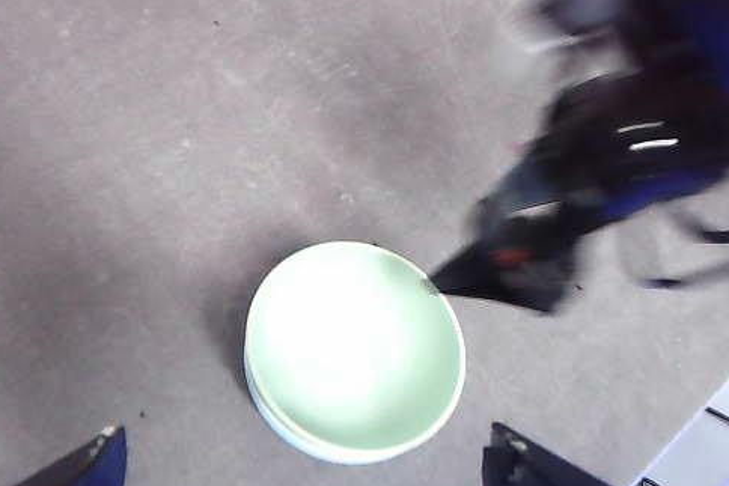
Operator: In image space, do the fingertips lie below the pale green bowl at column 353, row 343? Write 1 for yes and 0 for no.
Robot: 1
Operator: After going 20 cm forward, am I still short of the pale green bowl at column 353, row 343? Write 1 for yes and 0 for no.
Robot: 1
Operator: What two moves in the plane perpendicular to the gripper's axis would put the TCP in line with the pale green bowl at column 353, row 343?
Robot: 3.4 cm to the right / 12.5 cm down
